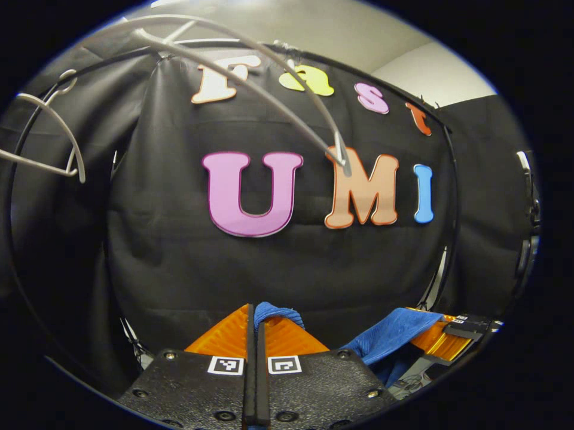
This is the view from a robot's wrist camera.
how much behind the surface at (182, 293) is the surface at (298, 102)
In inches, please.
4.0 in
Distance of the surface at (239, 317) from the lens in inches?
4.3 in
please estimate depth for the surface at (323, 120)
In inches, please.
23.2 in
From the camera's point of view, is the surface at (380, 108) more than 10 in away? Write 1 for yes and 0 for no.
1
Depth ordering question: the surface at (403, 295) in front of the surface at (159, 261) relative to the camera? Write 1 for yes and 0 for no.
0
